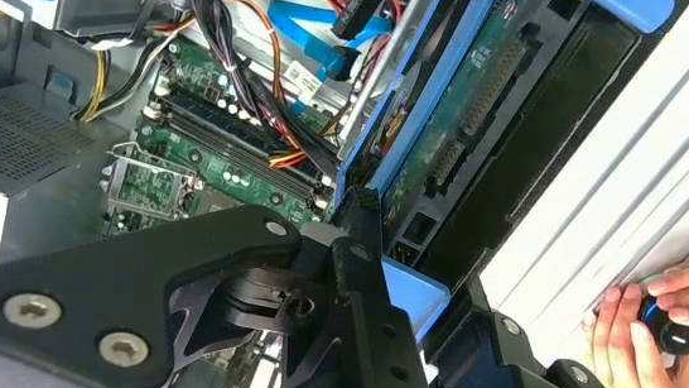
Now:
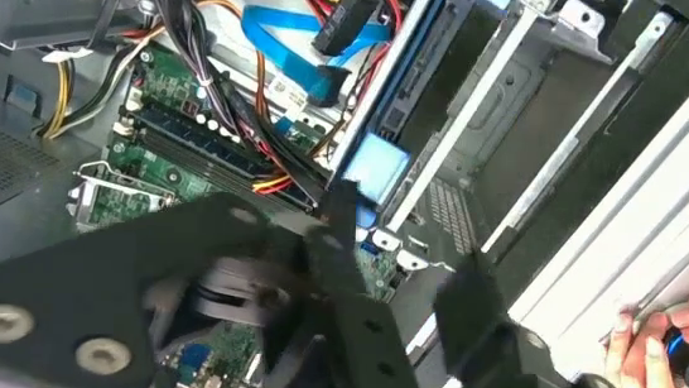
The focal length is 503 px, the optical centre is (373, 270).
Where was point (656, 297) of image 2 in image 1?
[633, 269]
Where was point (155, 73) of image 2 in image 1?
[182, 63]
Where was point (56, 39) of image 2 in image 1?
[108, 29]
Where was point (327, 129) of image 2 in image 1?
[334, 113]
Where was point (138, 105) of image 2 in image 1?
[166, 91]
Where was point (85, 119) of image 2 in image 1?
[117, 104]
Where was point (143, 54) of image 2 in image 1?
[171, 46]
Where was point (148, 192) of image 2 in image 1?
[172, 171]
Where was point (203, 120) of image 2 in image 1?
[224, 105]
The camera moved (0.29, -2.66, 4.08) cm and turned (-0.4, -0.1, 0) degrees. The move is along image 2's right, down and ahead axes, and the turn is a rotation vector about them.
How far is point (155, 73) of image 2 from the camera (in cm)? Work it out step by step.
Match in image 1: (182, 63)
Lens distortion: small
Corrected for the turn = (182, 63) rotated by (0.4, 0.1, 0) degrees = (182, 59)
Disparity in x = 182 - 155 = 27 px
Pixels from centre = 182 - 373 = -191 px
Depth = (focal length * move right - pixels from centre * move ahead) / disparity = (503 * 0.29 - (-191) * 4.08) / 27 = (145.87 - (-779.28)) / 27 = 925.15 / 27 = 34.3 cm
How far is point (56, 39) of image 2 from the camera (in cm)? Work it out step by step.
Match in image 1: (108, 29)
Lens distortion: small
Corrected for the turn = (108, 29) rotated by (0.4, 0.1, 0) degrees = (108, 25)
Disparity in x = 108 - 56 = 52 px
Pixels from centre = 108 - 373 = -265 px
Depth = (focal length * move right - pixels from centre * move ahead) / disparity = (503 * 0.29 - (-265) * 4.08) / 52 = (145.87 - (-1081.2)) / 52 = 1227.07 / 52 = 23.6 cm
